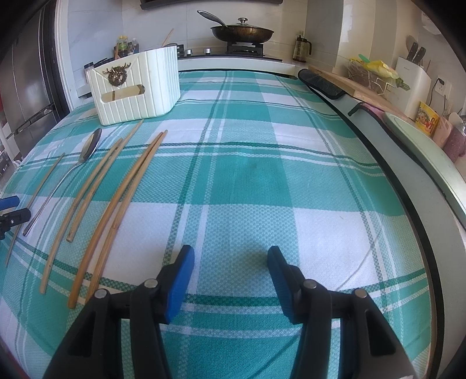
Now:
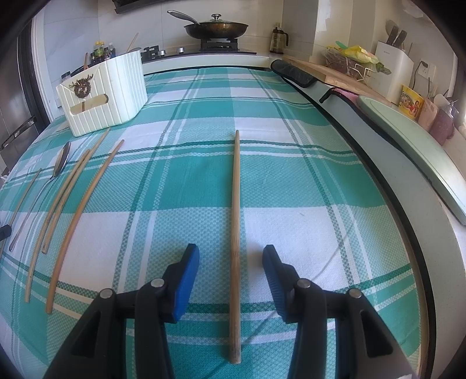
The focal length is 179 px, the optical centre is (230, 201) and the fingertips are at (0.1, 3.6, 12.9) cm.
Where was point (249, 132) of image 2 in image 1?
[288, 138]
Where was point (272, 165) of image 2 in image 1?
[312, 171]
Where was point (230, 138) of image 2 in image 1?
[272, 142]
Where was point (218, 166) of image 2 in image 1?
[266, 167]
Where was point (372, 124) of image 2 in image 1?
[396, 140]
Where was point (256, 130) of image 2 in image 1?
[294, 137]
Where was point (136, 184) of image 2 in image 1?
[182, 177]
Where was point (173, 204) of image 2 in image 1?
[226, 200]
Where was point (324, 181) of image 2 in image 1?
[356, 190]
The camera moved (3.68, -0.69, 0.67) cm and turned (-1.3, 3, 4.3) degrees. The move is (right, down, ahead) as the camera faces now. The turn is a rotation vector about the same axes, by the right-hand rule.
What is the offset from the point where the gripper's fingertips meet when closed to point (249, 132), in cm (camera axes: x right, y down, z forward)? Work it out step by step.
Match in image 1: (288, 138)
Lens distortion: too large to triangulate
Depth ~ 22.4 cm
Right of the camera ~ 2.6 cm
Down from the camera ~ -9.1 cm
Offset = (right, down, depth) - fingertips = (2.6, -9.1, 22.4) - (0.1, 3.6, 12.9) = (2.5, -12.7, 9.5) cm
Would closing now pinch that exact spot? no
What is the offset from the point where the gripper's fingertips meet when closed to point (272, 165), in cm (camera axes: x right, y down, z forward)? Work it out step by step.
Match in image 1: (312, 171)
Lens distortion: too large to triangulate
Depth ~ 18.3 cm
Right of the camera ~ 4.4 cm
Down from the camera ~ -3.8 cm
Offset = (right, down, depth) - fingertips = (4.4, -3.8, 18.3) - (0.1, 3.6, 12.9) = (4.3, -7.4, 5.4) cm
Would closing now pinch that exact spot? no
